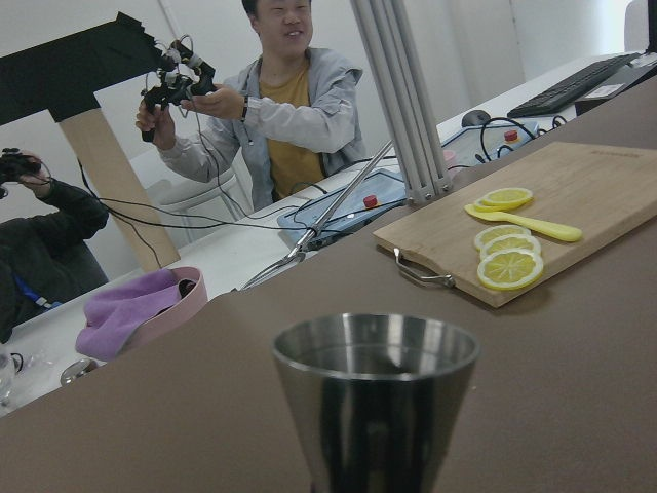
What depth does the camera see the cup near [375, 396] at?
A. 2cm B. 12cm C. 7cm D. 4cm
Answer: B.
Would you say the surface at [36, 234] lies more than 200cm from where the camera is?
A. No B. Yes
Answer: A.
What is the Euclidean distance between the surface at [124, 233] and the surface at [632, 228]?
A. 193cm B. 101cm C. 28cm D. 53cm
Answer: B.
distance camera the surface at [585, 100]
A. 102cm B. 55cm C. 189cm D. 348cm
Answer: A.
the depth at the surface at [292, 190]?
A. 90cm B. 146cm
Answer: B.
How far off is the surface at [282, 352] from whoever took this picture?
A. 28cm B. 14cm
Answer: B.
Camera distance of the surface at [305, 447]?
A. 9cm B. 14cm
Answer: B.
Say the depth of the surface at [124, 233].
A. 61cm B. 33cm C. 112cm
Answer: C.
